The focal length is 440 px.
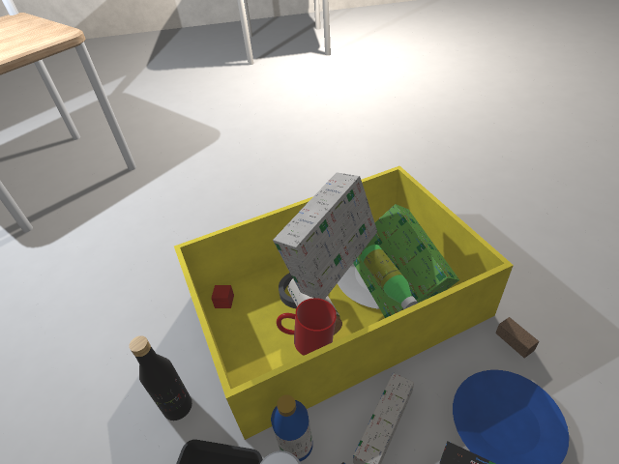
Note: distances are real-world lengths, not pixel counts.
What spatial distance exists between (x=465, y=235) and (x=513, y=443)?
1.353 feet

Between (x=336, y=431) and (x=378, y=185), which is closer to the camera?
(x=336, y=431)

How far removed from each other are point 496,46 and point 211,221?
1.64m

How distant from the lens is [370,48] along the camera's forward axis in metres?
2.15

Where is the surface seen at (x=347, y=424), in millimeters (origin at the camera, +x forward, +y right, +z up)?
(831, 73, -368)

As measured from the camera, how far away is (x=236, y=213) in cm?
131.4

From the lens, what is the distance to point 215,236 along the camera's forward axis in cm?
100.0

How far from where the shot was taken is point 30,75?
7.331 feet

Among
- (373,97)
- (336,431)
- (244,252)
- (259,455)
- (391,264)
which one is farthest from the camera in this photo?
(373,97)

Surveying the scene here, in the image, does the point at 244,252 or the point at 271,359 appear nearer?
the point at 271,359

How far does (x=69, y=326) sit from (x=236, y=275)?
1.362 feet

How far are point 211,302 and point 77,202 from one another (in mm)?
671

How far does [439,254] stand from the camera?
0.94 m

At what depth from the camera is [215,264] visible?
1.05 m

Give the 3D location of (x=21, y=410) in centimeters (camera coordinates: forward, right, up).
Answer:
(90.3, -59.7, -37.0)

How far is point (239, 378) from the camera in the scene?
915mm

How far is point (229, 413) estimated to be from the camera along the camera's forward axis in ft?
2.84

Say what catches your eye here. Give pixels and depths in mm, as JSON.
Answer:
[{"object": "box", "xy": [407, 259], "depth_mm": 927}, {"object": "plate", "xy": [510, 420], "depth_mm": 811}]
